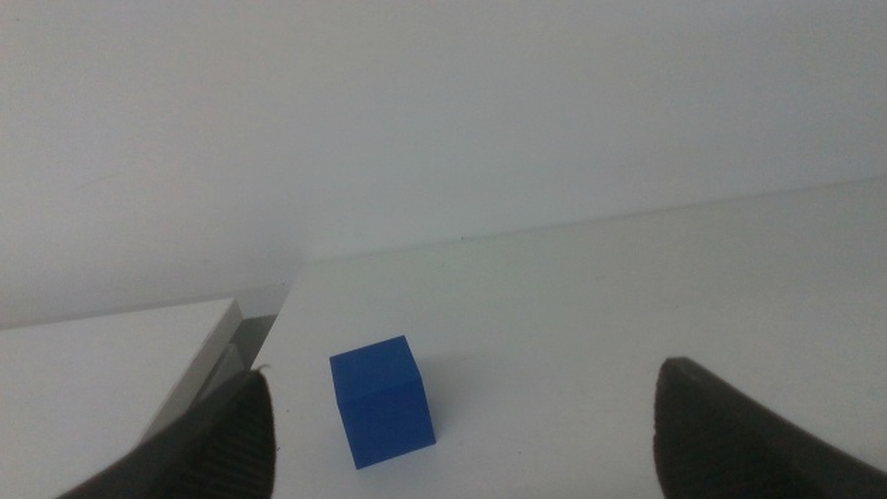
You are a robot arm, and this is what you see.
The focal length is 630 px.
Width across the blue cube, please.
Around 4.8 cm.
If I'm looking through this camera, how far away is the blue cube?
Around 36.7 cm.
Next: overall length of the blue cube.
Around 6.8 cm.
